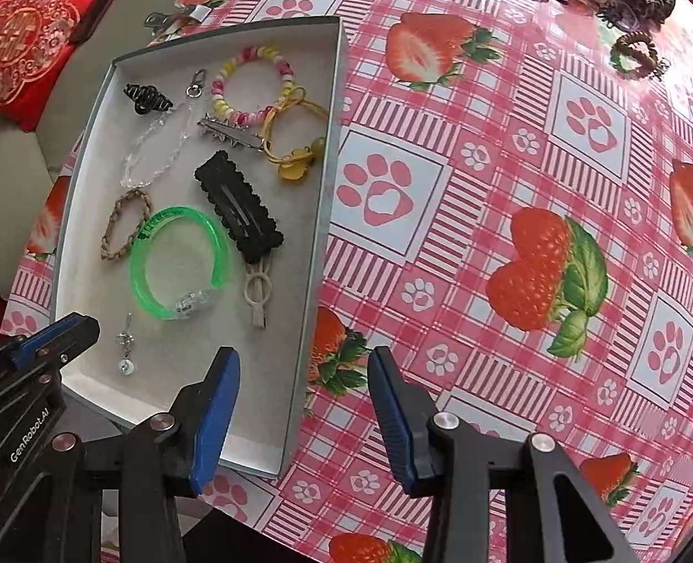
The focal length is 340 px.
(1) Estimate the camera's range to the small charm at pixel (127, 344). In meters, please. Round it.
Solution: 0.22 meters
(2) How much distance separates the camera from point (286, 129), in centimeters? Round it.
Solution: 21 centimeters
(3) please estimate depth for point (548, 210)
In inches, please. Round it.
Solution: 7 inches
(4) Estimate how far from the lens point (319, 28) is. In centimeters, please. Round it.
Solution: 19 centimeters
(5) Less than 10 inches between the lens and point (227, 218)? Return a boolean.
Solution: true
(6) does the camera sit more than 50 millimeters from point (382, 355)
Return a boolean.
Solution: true
